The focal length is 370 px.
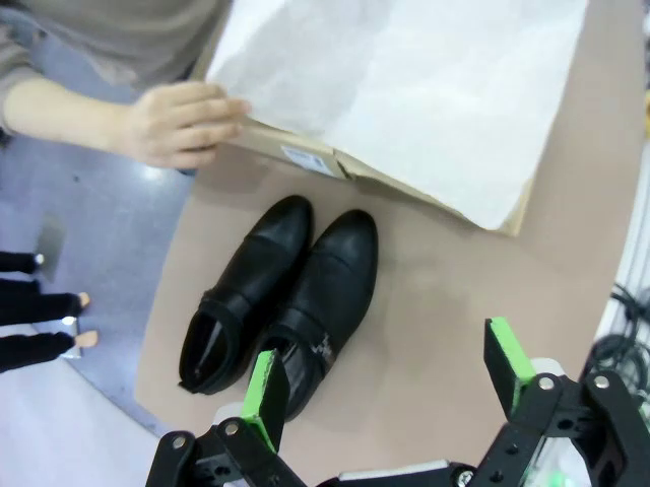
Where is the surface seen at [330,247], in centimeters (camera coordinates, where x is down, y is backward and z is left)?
(-0.3, -42.5, -0.3)

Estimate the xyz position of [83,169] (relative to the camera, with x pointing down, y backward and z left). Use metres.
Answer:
(-0.467, -1.795, 1.425)

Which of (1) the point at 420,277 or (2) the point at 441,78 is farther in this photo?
(1) the point at 420,277

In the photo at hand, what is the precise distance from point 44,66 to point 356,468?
3426 millimetres

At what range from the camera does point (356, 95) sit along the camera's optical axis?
13.87 inches

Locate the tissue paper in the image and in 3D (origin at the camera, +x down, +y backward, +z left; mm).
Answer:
[406,91], at (-155, -334, -78)

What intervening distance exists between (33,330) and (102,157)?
1.243m

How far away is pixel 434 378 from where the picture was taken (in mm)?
427

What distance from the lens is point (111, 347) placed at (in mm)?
1659

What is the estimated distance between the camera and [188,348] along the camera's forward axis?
40.3 cm

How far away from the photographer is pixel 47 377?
1.772 meters

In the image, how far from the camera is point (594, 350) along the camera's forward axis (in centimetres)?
49.1

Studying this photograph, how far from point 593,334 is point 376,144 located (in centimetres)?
36.6

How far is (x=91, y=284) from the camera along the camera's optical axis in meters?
1.716

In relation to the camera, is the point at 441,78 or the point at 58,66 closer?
the point at 441,78

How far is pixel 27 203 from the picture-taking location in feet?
6.408

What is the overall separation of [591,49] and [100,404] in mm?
2372

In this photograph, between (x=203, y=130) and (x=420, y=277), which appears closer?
(x=203, y=130)
